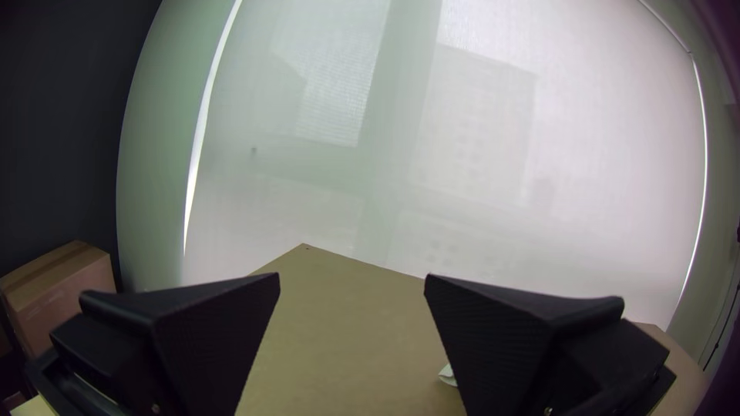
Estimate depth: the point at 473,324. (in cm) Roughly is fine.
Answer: 7 centimeters from the camera.
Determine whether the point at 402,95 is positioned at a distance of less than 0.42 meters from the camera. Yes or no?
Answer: No
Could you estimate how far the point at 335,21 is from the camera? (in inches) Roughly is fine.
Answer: That's 22 inches.
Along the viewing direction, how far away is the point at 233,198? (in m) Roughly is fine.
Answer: Its depth is about 0.66 meters.
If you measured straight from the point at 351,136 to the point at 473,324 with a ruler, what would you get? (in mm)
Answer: Looks like 547 millimeters.
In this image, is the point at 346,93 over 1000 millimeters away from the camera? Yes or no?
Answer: No
